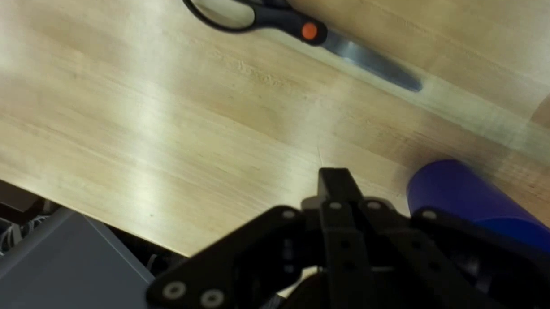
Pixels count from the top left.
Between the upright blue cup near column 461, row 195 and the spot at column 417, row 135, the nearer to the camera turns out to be the upright blue cup near column 461, row 195.
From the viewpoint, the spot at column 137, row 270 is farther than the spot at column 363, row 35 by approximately 36.7 in.
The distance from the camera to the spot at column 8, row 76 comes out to 12.3 in.
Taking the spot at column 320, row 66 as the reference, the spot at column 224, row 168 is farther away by 2.2 in.
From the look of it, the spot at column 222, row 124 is 11.9 in from the camera.
